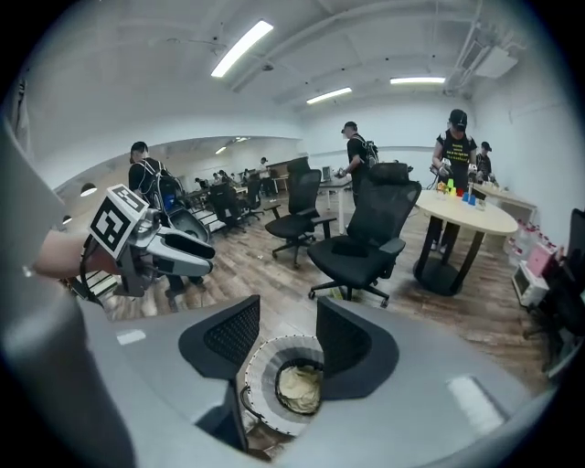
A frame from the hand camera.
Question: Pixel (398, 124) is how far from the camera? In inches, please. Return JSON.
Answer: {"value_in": 103.3}

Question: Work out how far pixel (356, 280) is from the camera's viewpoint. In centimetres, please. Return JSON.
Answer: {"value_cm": 65.6}

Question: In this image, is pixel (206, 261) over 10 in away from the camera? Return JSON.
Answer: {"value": false}

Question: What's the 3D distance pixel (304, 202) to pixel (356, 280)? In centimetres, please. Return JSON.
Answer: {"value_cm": 108.6}

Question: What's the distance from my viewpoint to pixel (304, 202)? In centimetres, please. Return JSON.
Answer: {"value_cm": 155.5}

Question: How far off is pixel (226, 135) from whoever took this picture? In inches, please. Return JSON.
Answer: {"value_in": 101.7}

